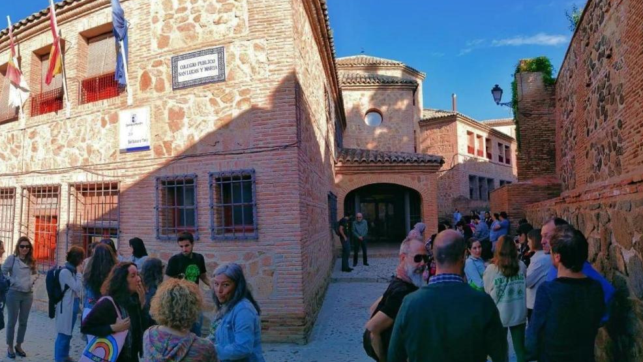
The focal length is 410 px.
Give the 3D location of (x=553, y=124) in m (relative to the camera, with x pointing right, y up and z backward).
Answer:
(7.87, 1.93, -13.87)

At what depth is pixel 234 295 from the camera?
278 centimetres

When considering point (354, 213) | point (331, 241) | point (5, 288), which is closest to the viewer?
point (5, 288)

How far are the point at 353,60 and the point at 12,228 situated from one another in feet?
57.3

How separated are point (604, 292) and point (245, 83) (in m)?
5.13

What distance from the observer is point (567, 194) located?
6.08 m

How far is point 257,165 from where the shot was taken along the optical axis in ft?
20.0

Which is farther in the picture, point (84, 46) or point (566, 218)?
point (84, 46)

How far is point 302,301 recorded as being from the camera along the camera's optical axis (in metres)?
5.85

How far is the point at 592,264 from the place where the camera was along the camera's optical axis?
154 inches

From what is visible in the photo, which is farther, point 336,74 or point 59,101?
point 336,74

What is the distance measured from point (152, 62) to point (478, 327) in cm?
660

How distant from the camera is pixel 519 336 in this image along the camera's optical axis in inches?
159

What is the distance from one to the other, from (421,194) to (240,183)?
983 centimetres

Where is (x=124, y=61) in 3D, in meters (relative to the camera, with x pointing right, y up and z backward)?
(-3.33, 2.01, -6.83)

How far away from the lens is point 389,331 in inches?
93.8

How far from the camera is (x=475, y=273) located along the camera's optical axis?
461cm

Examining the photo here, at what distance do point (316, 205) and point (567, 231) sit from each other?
5.61m

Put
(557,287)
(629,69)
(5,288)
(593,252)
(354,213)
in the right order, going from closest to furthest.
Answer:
(557,287)
(593,252)
(5,288)
(629,69)
(354,213)

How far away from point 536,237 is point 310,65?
5222 millimetres

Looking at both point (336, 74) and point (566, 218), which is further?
point (336, 74)

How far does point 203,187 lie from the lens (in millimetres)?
6403

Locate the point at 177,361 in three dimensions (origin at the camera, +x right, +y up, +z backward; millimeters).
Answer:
(-813, -1017, -2278)
